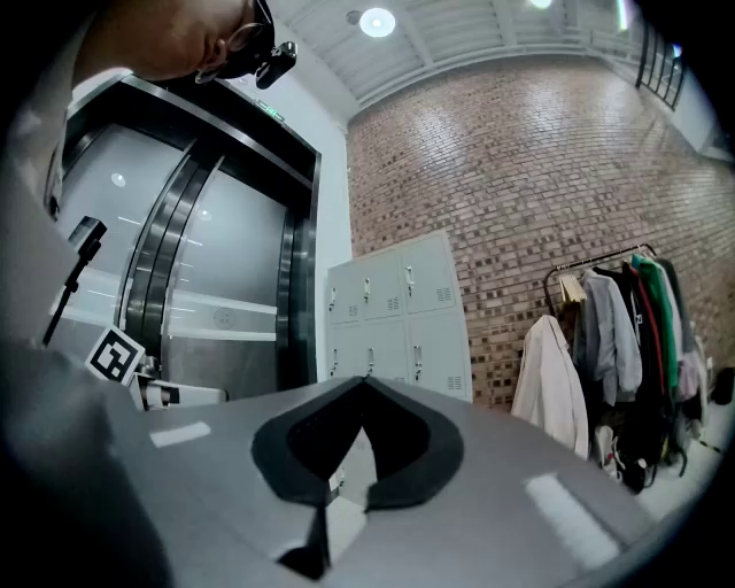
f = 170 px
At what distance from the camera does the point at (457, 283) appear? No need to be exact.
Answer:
Around 78 centimetres.
